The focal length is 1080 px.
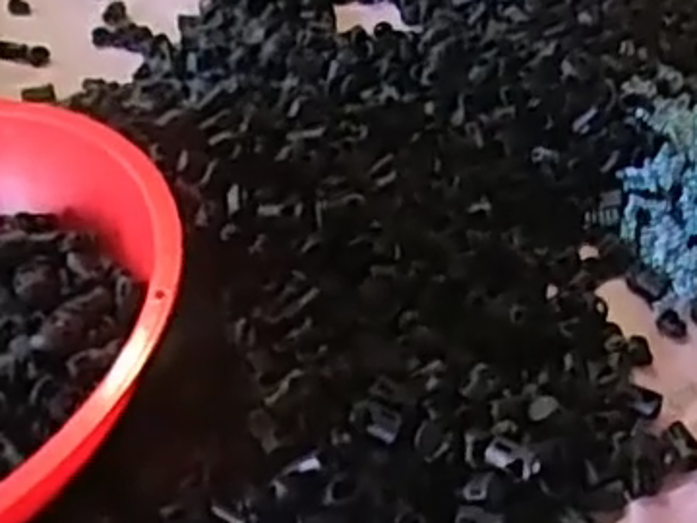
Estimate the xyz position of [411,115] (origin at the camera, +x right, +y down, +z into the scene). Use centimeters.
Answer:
(3.3, -7.6, 56.6)

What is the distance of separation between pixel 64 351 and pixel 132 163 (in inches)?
3.22

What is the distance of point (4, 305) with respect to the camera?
42.9 centimetres

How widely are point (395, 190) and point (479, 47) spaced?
0.129m

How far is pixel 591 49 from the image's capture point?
2.048 ft

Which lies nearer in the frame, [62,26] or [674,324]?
[674,324]

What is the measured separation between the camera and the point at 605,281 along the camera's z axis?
20.52 inches

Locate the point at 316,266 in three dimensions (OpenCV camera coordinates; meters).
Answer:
(-0.013, 0.002, 0.466)

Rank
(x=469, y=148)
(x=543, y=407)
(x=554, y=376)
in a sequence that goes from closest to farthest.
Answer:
(x=543, y=407) → (x=554, y=376) → (x=469, y=148)

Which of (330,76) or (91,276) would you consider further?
(330,76)

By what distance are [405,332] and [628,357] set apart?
0.337 feet

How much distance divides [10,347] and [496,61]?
12.09 inches

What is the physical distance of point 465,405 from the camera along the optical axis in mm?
424

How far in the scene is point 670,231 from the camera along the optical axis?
526 mm

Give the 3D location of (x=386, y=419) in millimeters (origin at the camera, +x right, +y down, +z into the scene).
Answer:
(15, 60, 409)

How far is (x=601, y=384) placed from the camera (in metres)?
0.468

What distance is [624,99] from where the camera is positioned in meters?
0.577

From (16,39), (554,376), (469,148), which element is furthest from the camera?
(16,39)

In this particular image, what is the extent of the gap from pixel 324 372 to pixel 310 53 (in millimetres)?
255

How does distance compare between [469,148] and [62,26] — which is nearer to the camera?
[469,148]

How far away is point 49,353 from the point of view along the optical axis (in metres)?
0.408

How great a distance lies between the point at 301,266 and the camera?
0.468m

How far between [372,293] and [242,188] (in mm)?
77
